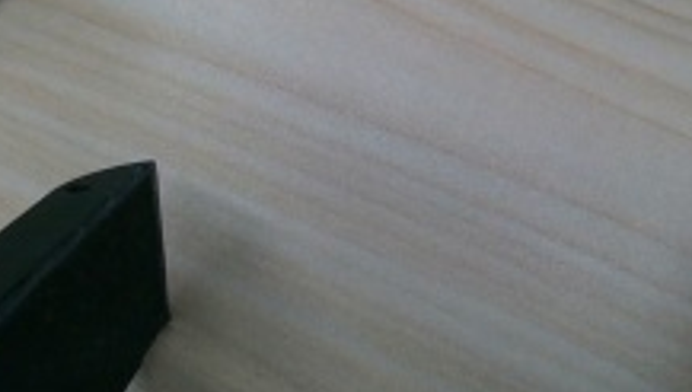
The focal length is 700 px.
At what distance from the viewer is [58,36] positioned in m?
0.13

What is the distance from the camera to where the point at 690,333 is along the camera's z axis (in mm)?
97

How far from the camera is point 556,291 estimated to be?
10.1 centimetres

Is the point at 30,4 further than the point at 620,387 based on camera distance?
Yes

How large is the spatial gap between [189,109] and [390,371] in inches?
2.13

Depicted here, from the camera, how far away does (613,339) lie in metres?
0.10

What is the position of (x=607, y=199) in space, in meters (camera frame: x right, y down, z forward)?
(0.041, 0.000, 0.106)

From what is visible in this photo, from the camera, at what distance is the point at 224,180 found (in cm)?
11.2

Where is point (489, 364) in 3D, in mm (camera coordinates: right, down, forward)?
(20, 24, 98)

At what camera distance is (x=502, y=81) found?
0.12 m

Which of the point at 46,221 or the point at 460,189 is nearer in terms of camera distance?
the point at 46,221

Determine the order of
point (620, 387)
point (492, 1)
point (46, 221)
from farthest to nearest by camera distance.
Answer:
point (492, 1) → point (620, 387) → point (46, 221)

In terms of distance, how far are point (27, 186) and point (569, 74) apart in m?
0.09

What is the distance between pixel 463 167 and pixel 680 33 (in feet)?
0.16

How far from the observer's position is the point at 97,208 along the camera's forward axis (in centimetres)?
7.1

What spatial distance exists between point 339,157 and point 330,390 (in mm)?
36

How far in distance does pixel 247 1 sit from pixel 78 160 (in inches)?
1.60

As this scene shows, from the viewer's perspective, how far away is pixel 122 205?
0.07 m

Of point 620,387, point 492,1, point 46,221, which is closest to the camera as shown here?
point 46,221

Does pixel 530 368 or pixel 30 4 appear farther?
pixel 30 4

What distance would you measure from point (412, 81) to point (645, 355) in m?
0.06

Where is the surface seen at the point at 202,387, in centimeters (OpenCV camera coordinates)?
(-1.9, 2.6, 10.0)

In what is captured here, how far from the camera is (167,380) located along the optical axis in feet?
0.33
